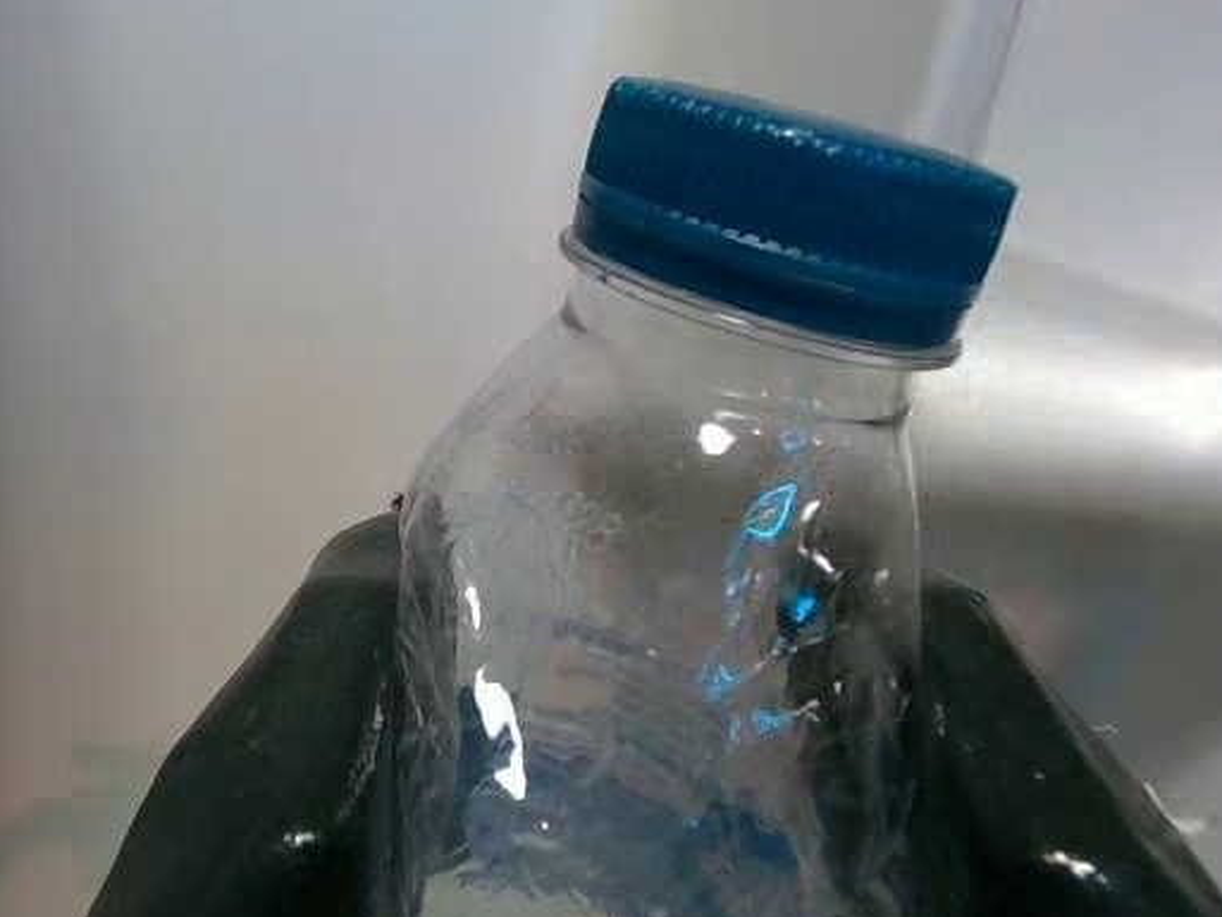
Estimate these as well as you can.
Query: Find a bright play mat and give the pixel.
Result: I'd need a view that shows the bright play mat, and this one doesn't.
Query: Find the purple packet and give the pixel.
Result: I don't see a purple packet.
Query: Teleop here, how wide is the blue cap seen at column 793, row 201 so I can set the jaws?
Result: 14 millimetres.
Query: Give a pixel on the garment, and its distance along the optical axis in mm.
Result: The camera can't see the garment from here.
